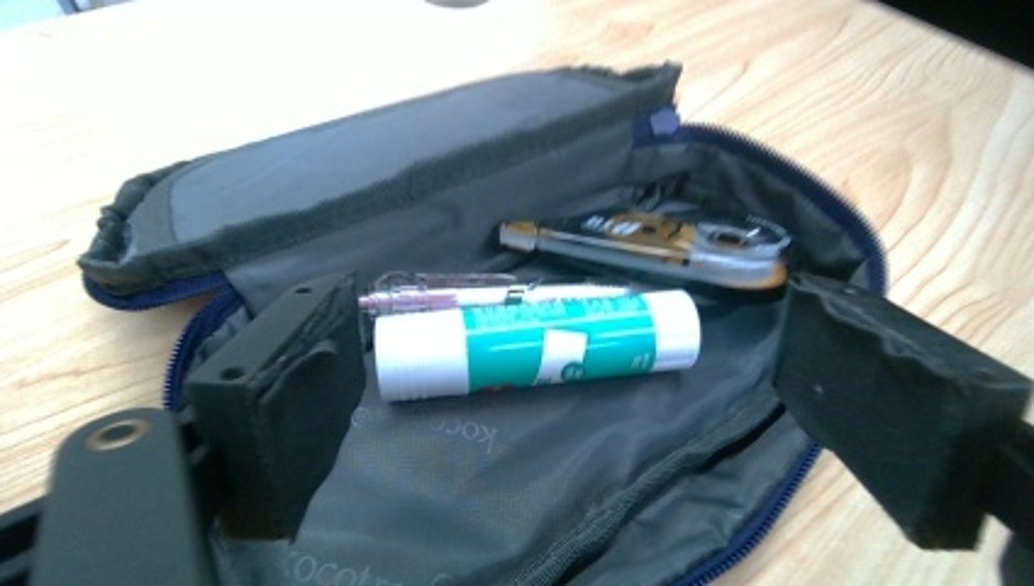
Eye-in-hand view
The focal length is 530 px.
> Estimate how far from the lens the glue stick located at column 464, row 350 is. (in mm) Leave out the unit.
152
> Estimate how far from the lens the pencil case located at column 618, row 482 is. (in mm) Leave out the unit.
145
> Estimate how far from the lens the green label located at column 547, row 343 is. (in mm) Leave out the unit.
156
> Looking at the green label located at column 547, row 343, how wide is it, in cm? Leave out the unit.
2.4
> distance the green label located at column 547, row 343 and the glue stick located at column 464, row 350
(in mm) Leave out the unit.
24
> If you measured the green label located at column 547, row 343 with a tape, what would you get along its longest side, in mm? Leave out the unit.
56
